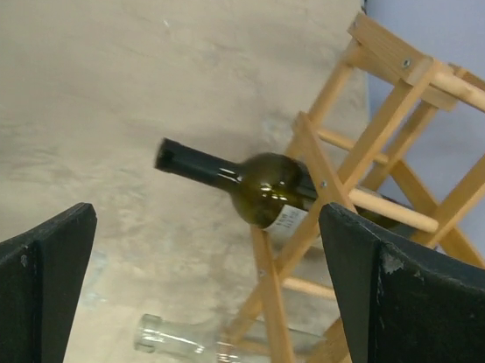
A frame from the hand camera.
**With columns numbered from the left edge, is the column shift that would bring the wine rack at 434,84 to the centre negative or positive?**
negative

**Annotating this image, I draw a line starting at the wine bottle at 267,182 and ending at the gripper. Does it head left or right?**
left

